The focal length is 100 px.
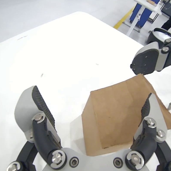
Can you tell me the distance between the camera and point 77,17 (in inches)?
18.35

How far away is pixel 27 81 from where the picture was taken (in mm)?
234

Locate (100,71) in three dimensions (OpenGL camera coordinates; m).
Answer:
(0.045, 0.041, -0.307)

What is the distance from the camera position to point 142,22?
234.0 cm

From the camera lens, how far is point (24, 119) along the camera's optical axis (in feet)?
0.257

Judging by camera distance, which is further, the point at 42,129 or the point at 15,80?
the point at 15,80

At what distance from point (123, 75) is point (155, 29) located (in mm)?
2329

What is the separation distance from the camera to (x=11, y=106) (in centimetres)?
19.7

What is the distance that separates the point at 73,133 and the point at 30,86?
0.443 ft

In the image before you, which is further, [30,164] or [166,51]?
[166,51]

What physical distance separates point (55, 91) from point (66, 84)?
0.033 m

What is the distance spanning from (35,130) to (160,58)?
174 mm

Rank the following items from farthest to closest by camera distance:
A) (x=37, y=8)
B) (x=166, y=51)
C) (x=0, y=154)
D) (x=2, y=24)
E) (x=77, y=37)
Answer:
(x=37, y=8)
(x=2, y=24)
(x=77, y=37)
(x=0, y=154)
(x=166, y=51)

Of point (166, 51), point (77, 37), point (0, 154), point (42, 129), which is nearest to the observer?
point (42, 129)

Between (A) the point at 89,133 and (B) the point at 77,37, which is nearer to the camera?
(A) the point at 89,133

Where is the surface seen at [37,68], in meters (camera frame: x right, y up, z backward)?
(-0.115, 0.040, -0.260)

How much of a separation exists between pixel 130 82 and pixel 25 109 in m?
0.127

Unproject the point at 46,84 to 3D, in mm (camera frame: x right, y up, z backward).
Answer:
(-87, 3, -242)

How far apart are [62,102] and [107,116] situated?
0.123 metres

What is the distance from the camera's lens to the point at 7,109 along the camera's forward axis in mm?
192

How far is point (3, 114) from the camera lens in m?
0.186

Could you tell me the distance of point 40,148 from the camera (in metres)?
0.061

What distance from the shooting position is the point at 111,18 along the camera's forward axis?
2.419m
